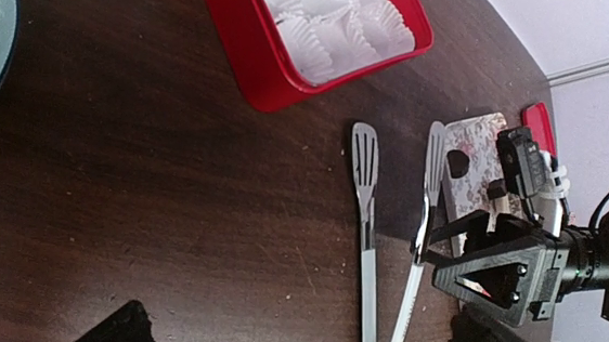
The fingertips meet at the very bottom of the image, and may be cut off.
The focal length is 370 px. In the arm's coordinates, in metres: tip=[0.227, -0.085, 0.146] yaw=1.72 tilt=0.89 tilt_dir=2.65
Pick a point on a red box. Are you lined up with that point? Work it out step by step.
Red box: pixel (271, 84)
Where the gripper would land if lowered vertically: (164, 271)
Error right in the picture ≈ 0.050 m
Error up in the picture ≈ 0.119 m
Picture right, in the arm's axes = (cos(yaw), sin(yaw)) = (cos(1.72), sin(1.72)) = (-0.149, 0.989)
Picture up, in the arm's axes = (-sin(yaw), cos(yaw)) = (-0.989, -0.149)
Move = error right × picture right + error up × picture up = 0.050 × (-0.149, 0.989) + 0.119 × (-0.989, -0.149) = (-0.125, 0.032) m
New position = tip + move = (0.227, -0.085) + (-0.125, 0.032) = (0.102, -0.053) m
Length of the move = √((-0.125)² + 0.032²) = 0.129 m
Lined up (within 0.02 m)? 0.129 ≥ 0.02, so no
